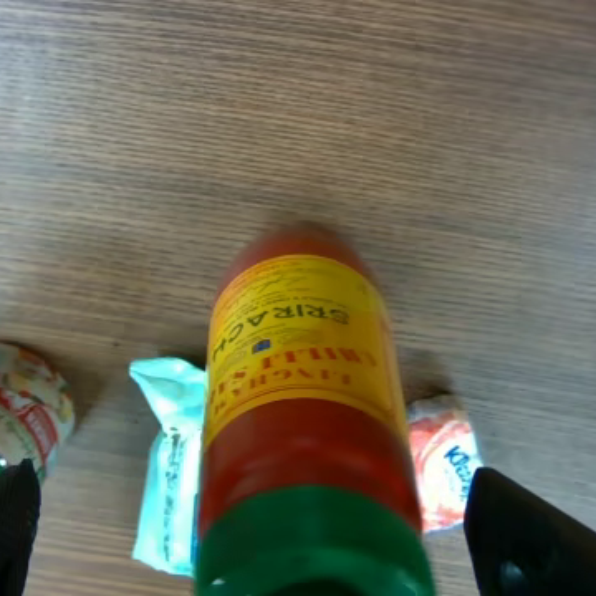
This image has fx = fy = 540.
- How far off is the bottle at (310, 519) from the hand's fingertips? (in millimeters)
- 12 millimeters
